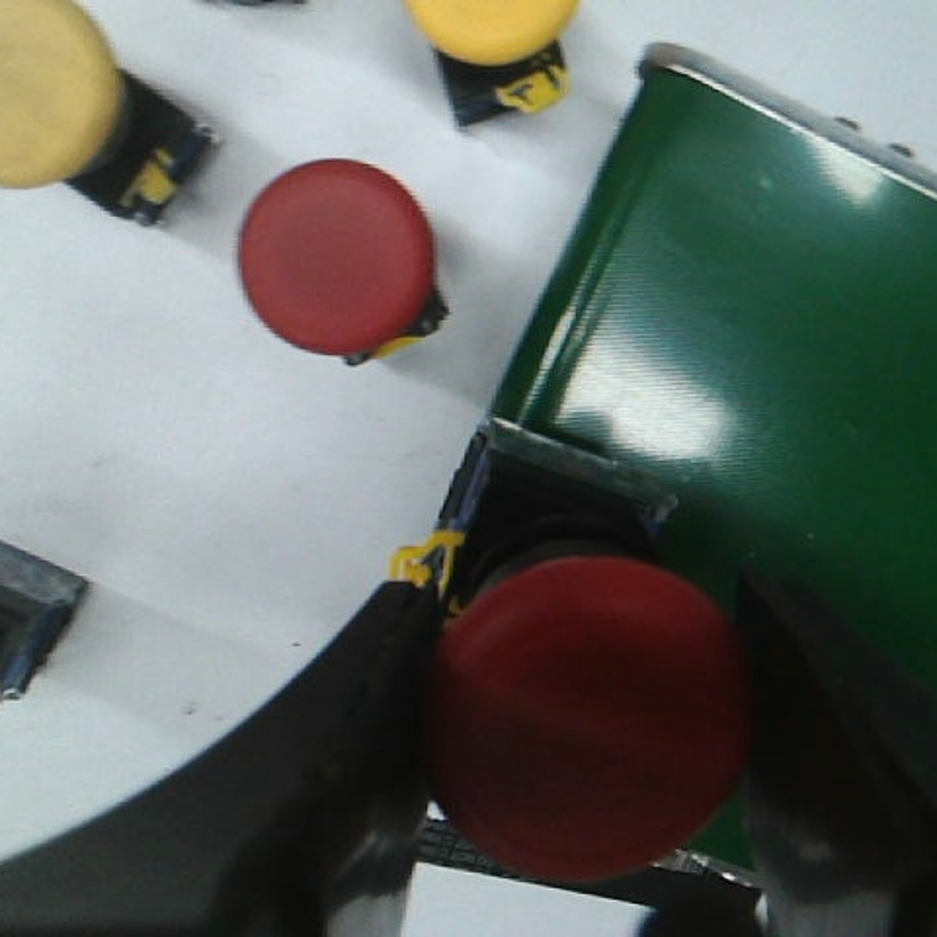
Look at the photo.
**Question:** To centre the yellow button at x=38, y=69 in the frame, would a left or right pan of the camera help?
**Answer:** Left

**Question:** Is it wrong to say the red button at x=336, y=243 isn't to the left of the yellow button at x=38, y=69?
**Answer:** No

